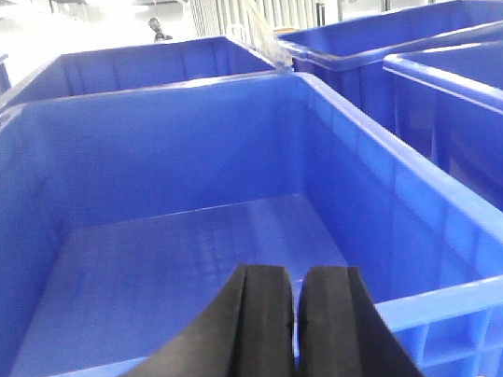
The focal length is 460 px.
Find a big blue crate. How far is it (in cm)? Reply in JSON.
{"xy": [166, 62], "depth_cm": 90.2}
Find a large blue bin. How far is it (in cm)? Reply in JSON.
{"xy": [500, 109], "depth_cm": 39.1}
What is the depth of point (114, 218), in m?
0.558
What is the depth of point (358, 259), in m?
0.413
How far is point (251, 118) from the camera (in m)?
0.545
